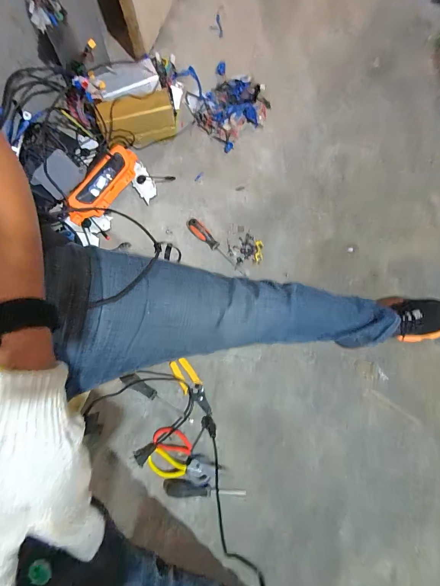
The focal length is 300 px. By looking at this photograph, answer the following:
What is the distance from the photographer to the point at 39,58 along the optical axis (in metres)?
0.782

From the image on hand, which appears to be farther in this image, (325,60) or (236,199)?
(325,60)

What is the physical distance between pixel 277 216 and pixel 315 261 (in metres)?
0.172

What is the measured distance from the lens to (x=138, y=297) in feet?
1.215

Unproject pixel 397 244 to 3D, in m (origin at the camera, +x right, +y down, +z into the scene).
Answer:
(0.502, -0.138, 0.835)

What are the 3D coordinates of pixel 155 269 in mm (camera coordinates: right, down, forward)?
(-88, -32, 402)

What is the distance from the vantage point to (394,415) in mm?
736

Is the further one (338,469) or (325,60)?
(325,60)

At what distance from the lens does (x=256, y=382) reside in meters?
0.814

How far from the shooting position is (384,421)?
2.409 feet

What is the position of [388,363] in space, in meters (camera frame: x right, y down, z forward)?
(0.441, 0.185, 0.772)

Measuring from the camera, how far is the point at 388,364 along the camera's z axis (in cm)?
77.2

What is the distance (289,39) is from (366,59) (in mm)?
343

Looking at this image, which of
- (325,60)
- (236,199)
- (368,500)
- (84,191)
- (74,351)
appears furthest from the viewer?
(325,60)

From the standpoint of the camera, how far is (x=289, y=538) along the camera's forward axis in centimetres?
69.4

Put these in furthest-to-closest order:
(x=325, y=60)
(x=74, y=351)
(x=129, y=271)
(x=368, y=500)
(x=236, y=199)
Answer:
(x=325, y=60) → (x=236, y=199) → (x=368, y=500) → (x=129, y=271) → (x=74, y=351)

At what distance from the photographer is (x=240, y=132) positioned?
0.939m

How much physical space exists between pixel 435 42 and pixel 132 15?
1.034 meters

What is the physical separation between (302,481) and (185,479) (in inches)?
10.84

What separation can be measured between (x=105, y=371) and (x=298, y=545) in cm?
65.8

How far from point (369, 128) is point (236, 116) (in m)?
0.435

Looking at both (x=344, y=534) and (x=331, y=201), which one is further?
(x=331, y=201)

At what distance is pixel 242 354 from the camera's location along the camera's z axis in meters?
0.797
